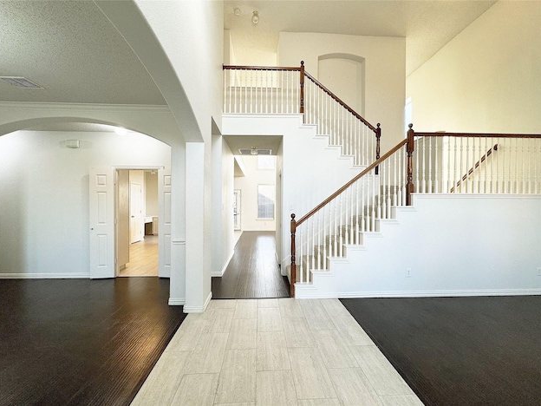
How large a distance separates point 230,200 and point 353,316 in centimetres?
410

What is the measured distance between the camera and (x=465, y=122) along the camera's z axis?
5.90 meters

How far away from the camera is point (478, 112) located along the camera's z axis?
18.3 ft

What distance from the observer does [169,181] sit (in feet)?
15.7

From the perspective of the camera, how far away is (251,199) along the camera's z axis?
12085mm

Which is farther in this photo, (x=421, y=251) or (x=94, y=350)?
(x=421, y=251)

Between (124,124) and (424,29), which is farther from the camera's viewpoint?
(424,29)

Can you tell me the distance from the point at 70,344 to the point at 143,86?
9.61 ft

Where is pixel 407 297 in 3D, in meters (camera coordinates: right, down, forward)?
(2.09, 1.43, 3.81)

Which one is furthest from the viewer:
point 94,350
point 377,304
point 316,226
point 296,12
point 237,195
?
point 237,195

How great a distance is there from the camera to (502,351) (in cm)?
241

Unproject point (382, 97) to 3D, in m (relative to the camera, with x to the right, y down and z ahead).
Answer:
(2.70, -2.53, 6.02)

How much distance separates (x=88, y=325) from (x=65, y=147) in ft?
11.7

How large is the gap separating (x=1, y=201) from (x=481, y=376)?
7.43m

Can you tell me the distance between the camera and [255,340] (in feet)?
8.57

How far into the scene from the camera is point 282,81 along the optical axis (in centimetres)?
481

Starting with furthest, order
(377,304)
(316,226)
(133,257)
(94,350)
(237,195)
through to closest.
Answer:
(237,195) > (133,257) > (316,226) > (377,304) > (94,350)

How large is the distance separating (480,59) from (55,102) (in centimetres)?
805

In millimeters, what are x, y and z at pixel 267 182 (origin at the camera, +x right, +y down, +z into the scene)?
(-136, -982, 12119)

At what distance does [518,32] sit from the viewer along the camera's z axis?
15.4 ft

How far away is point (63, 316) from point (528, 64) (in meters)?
8.44

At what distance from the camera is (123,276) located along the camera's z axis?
4.87 meters
